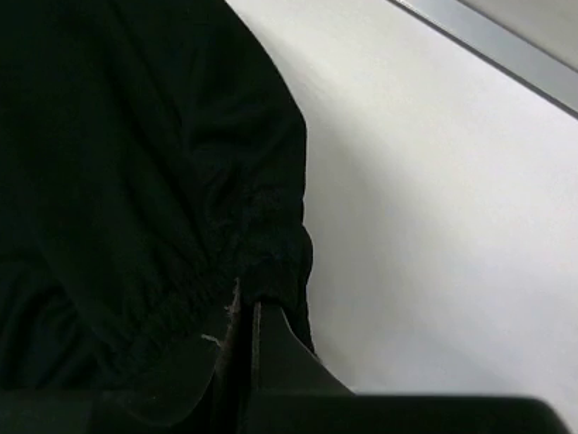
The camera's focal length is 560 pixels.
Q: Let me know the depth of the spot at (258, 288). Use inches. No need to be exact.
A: 6 in
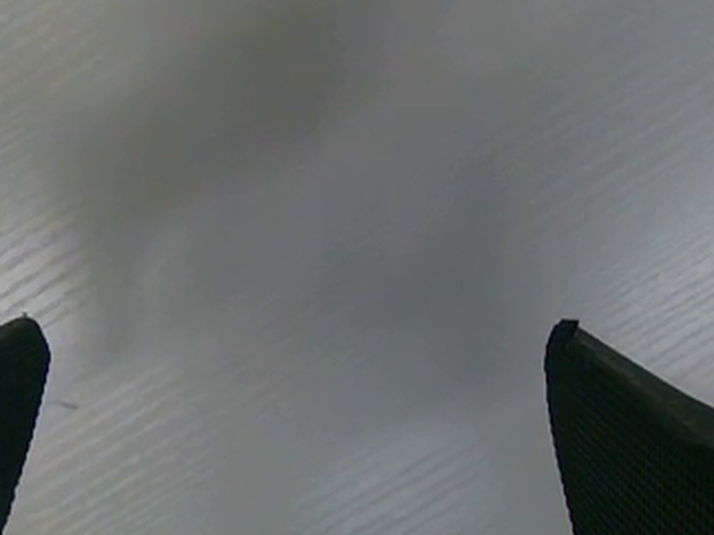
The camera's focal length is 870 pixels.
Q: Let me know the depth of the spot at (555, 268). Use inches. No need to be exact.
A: 10 in
